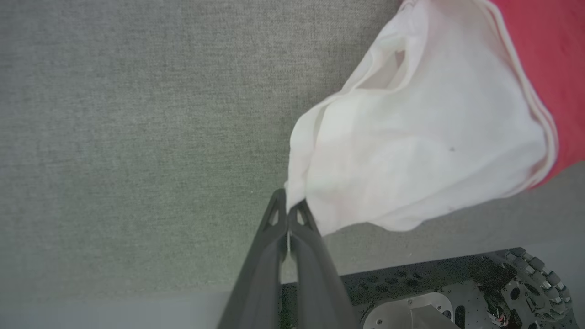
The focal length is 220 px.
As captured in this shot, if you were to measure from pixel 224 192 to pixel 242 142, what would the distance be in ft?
0.107

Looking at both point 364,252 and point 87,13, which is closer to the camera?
point 87,13

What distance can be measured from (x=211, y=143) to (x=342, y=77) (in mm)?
84

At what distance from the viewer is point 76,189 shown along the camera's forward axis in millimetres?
130

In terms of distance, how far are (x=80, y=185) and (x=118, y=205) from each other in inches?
1.00

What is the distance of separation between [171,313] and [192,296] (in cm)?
2.2

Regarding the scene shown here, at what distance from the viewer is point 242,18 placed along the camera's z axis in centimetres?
12.0

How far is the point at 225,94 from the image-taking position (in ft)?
0.410

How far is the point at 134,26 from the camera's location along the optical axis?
0.385 feet

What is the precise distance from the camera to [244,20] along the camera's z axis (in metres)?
0.120

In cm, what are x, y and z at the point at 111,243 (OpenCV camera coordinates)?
(-11.4, 5.5, 13.7)

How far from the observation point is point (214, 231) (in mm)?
139

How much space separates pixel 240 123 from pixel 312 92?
0.045m

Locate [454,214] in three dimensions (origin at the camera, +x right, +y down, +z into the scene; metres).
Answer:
(0.126, 0.045, 0.171)

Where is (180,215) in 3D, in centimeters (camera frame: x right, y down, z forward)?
(-6.8, 3.6, 13.6)

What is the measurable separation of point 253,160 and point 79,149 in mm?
102

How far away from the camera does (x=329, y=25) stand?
0.402 feet

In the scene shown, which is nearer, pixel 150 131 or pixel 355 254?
pixel 150 131

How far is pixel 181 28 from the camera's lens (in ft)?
0.390

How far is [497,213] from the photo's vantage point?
176 millimetres

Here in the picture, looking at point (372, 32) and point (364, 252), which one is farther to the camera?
point (364, 252)
